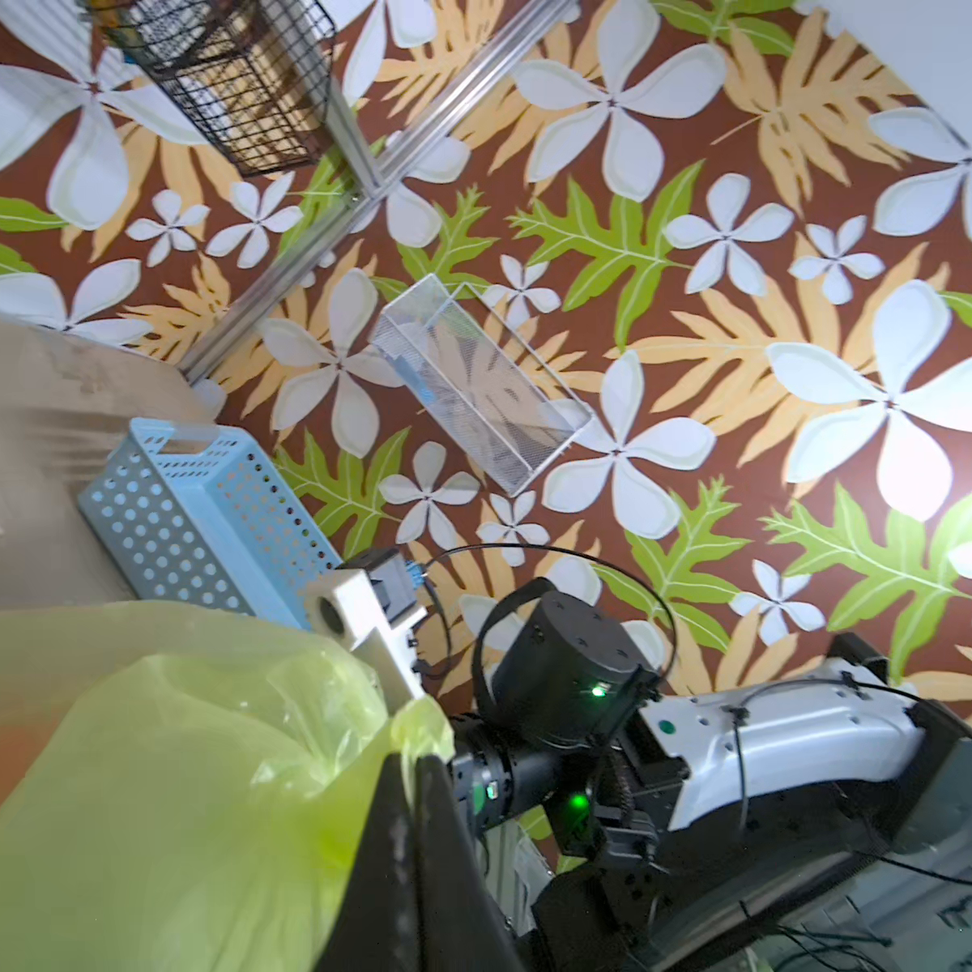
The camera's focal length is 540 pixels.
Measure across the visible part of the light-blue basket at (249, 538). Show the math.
True span ≈ 25.3 cm
Edges: (80, 493), (326, 538)
Apparent span = √((326 - 80)² + (538 - 493)²) = 250 px
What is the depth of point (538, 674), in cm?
28.3
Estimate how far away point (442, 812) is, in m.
0.078
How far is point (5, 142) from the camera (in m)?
0.448
